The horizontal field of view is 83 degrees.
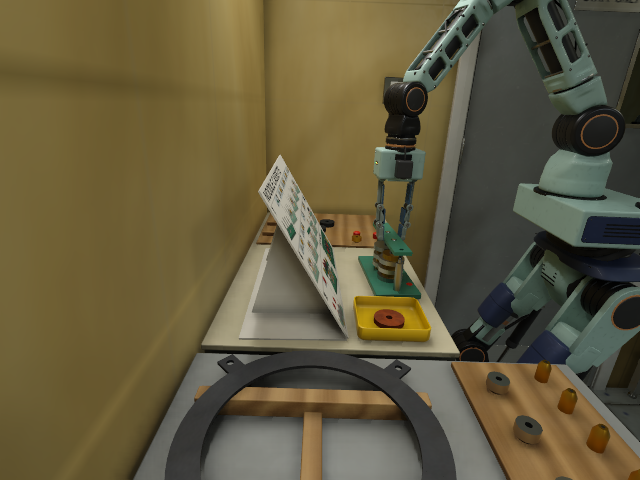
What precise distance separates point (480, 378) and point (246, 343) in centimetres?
37.8

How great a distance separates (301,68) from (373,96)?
0.26m

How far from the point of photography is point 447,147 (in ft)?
4.21

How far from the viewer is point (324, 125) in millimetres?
1279

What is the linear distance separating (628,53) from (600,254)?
836mm

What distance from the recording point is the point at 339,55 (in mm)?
1200

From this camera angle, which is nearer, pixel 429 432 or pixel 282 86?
pixel 429 432

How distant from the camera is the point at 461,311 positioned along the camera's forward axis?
153.8 cm

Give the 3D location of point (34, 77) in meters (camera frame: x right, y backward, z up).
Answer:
(-0.196, -0.247, 0.112)

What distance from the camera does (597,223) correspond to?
727 mm

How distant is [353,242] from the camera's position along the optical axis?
3.526 feet

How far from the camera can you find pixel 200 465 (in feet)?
1.34

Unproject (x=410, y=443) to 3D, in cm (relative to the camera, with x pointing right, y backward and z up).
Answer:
(11.2, -44.6, -25.2)

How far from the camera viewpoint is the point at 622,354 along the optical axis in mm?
1617

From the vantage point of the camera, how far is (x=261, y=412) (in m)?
0.47

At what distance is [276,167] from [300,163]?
1.845 ft

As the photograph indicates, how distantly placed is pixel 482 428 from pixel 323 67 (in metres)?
1.13

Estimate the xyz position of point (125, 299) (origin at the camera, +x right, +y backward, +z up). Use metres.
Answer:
(-0.203, -0.375, -0.062)

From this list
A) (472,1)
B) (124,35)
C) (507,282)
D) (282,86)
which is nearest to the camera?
(124,35)

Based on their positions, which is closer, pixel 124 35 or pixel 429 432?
pixel 124 35

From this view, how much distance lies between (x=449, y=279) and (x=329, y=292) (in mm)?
969

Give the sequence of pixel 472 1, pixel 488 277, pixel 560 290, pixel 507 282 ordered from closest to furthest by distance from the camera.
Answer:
pixel 472 1, pixel 560 290, pixel 507 282, pixel 488 277

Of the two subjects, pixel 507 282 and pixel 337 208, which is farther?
pixel 337 208
